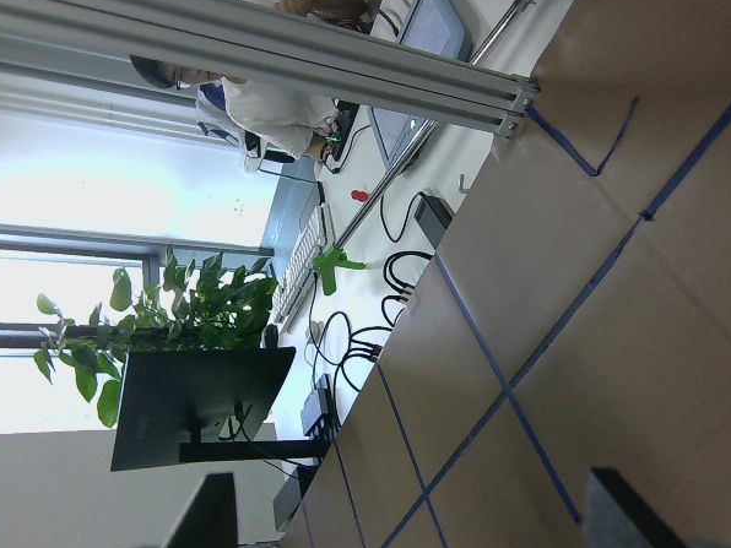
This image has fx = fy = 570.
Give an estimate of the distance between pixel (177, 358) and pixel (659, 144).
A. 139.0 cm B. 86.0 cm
B
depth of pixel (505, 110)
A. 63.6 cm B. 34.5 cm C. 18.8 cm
A
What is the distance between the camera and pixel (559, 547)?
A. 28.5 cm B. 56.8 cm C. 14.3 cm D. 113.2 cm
B
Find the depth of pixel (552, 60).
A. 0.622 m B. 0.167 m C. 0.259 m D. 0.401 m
A
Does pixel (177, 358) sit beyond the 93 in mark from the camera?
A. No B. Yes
A
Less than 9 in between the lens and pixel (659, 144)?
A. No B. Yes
A
